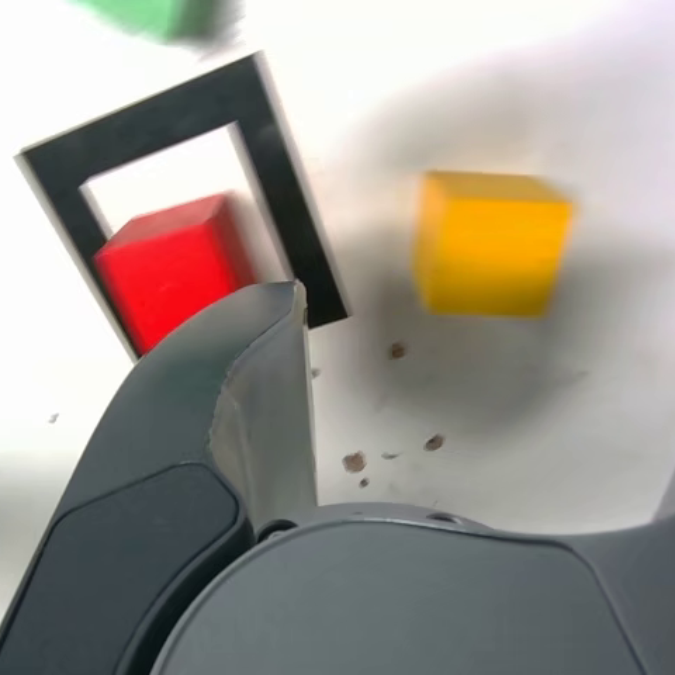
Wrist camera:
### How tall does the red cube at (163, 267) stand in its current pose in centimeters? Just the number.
4.0

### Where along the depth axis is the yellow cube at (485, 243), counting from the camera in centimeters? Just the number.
17.4

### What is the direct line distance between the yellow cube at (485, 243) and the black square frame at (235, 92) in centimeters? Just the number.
10.1

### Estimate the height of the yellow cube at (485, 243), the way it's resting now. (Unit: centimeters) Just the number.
4.2

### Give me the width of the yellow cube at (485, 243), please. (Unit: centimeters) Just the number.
4.9

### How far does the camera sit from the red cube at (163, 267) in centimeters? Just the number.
18.1

